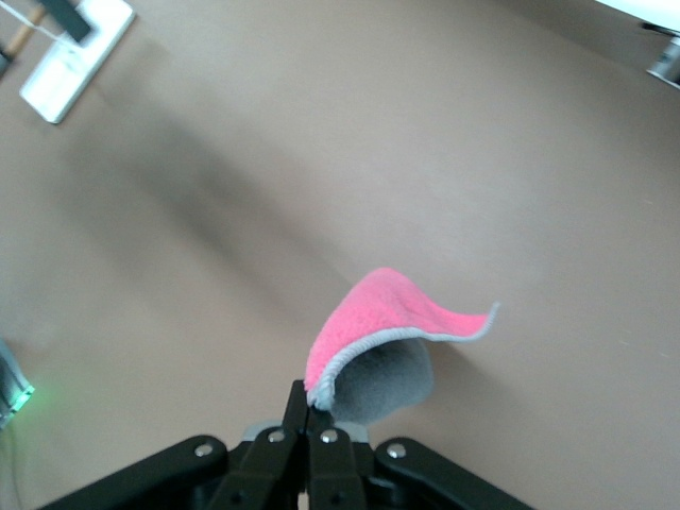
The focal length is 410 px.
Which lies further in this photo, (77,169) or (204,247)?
(77,169)

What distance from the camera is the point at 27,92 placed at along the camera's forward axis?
71.0 centimetres

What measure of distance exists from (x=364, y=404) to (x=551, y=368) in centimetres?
35.3

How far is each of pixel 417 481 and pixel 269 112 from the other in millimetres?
568

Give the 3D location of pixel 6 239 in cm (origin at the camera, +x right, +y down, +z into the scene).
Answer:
(-57.1, -2.9, 69.2)

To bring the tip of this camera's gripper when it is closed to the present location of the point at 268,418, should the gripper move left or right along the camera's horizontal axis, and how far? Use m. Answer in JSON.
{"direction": "left", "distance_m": 0.085}

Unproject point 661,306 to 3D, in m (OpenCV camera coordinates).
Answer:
(0.340, 0.053, 0.434)

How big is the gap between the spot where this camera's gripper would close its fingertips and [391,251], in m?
0.364

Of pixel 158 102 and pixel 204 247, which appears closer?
pixel 204 247

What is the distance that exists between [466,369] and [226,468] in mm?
410

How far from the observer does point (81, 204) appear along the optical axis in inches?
25.91

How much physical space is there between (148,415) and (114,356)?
104 mm

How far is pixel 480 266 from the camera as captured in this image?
0.485m

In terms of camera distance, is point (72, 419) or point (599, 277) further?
point (72, 419)

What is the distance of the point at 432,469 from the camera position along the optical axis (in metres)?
0.101

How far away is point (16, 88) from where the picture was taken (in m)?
0.732

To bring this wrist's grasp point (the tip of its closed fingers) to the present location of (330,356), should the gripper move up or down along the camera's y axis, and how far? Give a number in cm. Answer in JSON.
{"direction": "up", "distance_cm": 2.3}

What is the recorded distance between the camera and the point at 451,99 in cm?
51.9

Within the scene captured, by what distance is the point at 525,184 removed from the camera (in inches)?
19.02

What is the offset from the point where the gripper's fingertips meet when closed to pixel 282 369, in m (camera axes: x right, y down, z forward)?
(-0.068, 0.086, 0.370)

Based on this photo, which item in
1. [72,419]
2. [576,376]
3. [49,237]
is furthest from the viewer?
[49,237]

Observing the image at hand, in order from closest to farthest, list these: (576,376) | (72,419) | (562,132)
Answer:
(576,376)
(562,132)
(72,419)

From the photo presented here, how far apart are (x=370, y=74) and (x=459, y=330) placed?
0.434m

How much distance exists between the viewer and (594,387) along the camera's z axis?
0.441 m

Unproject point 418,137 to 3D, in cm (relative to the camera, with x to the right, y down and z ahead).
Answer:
(9.6, -15.2, 52.4)

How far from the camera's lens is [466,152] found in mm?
506

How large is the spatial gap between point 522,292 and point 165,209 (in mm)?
505
